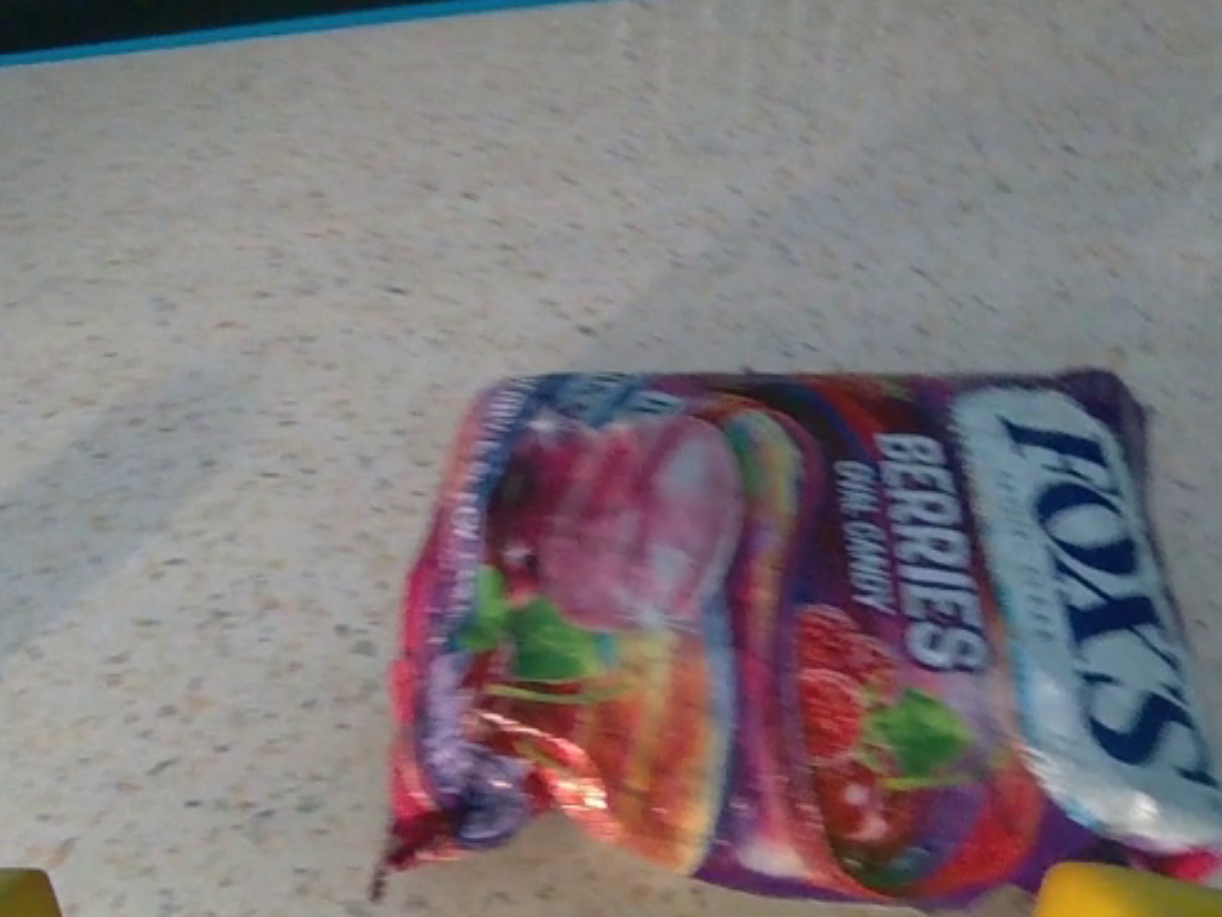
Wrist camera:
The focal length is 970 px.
The photo places the red candy bag at pixel (809, 635) at a depth of 0.15 metres.
The width of the red candy bag at pixel (809, 635) is 0.13 metres.
